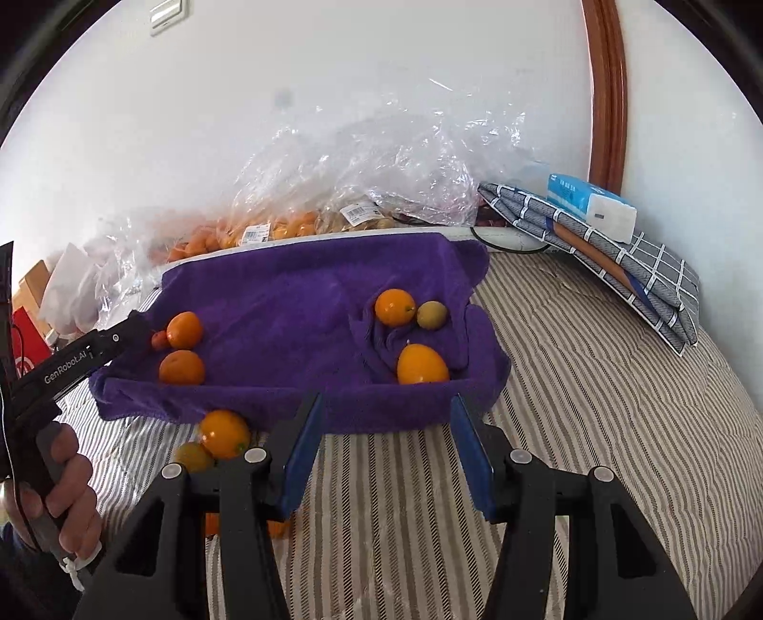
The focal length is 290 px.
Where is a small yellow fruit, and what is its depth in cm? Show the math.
Pixel: (433, 315)
Edge pixels: (417, 315), (447, 315)
Size in the image = 447 - 417 = 30 px
Physical size: about 2.4 cm
Distance = focal length * physical size / size in the image = 290 * 2.4 / 30 = 23.2 cm
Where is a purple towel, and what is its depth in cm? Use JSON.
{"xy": [287, 315], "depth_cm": 26.5}
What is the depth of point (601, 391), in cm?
17.8
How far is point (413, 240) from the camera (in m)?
0.307
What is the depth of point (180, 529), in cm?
4.4
